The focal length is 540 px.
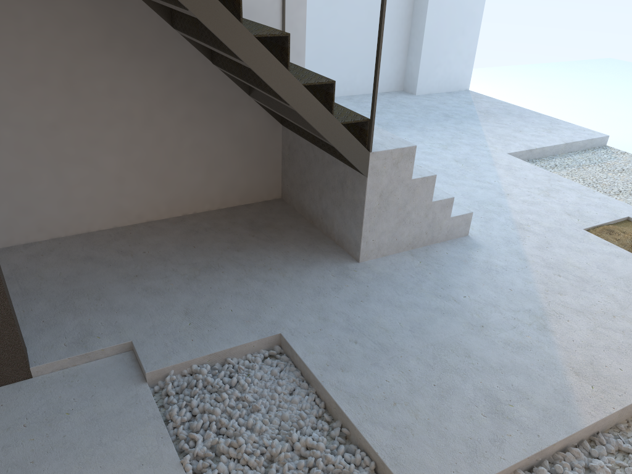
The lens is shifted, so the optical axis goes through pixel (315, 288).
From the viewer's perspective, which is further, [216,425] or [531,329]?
[531,329]

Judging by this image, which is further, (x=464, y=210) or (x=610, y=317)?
(x=464, y=210)

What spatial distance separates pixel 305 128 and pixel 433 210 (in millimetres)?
1029

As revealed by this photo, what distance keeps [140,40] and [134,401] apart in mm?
2188

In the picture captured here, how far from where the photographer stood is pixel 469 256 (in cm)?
365

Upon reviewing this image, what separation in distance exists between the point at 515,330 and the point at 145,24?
2794 millimetres

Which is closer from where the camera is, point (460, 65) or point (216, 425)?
point (216, 425)

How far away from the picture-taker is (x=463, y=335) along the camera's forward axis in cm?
291

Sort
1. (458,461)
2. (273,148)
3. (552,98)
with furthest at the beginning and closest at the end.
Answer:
(552,98), (273,148), (458,461)

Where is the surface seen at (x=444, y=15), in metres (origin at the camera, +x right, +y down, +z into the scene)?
(1.67, -3.55, 7.09)

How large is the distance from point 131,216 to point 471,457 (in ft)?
9.10

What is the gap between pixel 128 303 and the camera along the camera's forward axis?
303 centimetres

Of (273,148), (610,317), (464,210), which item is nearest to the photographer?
(610,317)

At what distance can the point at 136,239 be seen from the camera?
3.66m

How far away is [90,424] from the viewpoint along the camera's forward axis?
236 cm

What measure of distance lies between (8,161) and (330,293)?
6.86ft

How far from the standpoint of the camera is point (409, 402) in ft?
8.09

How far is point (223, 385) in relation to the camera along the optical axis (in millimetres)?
2571

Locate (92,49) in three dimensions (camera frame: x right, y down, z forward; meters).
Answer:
(-1.31, -1.40, 3.20)

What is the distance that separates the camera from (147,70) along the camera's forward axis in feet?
11.2

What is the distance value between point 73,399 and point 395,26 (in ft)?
21.2

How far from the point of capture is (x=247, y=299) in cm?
311

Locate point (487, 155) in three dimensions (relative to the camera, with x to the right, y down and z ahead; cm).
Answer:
(171, -132, 544)
